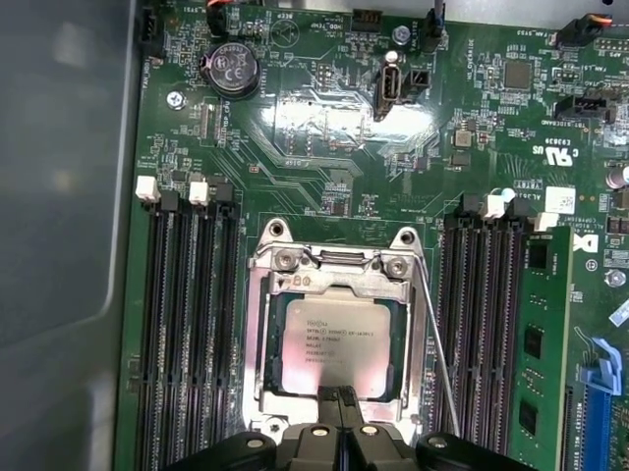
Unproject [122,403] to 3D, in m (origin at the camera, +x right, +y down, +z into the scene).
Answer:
(-0.081, 0.069, 0.163)

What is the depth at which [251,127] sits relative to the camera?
16.6 centimetres

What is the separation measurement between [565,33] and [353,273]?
5.36 inches

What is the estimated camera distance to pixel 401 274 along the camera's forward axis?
161mm

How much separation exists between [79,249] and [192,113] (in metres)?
0.072

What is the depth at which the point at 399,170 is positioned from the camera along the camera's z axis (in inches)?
6.58

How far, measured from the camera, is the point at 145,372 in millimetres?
162

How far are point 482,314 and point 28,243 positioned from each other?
16.5cm

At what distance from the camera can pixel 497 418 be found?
0.537 ft

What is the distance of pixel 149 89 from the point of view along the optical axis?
0.165 meters

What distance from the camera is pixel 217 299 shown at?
0.163 metres

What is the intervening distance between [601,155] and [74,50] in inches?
8.28

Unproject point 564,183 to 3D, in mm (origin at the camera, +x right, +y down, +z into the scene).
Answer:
(109, -25, 168)

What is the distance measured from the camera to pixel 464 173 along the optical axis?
16.8 centimetres

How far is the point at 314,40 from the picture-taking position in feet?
0.547

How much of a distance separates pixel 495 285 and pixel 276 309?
9.3cm

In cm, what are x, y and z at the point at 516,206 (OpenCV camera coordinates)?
(7.8, -1.3, 14.9)

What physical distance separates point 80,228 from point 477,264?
154 mm
